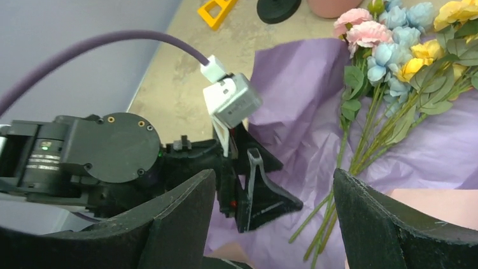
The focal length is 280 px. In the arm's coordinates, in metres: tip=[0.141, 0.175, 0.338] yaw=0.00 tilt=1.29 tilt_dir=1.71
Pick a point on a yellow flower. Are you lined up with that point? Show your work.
Yellow flower: pixel (411, 67)
Where the gripper would land if lowered vertically: (365, 243)
Gap right in the image ≈ 0.111 m
Gap up in the image ≈ 0.230 m
Image right, in the arm's axes = (cos(yaw), sin(yaw)) = (cos(0.00), sin(0.00)) = (1.000, 0.000)
Image up, in the arm's axes = (-sin(yaw), cos(yaw)) = (0.000, 1.000)
Move = gap right × image right + gap up × image up = 0.111 × (1.000, 0.000) + 0.230 × (0.000, 1.000) = (0.111, 0.230) m
Goal = tip + move = (0.141, 0.175) + (0.111, 0.230) = (0.252, 0.405) m
Distance to move = √(0.111² + 0.230²) = 0.255 m
Lined up (within 0.02 m)? 0.255 ≥ 0.02, so no
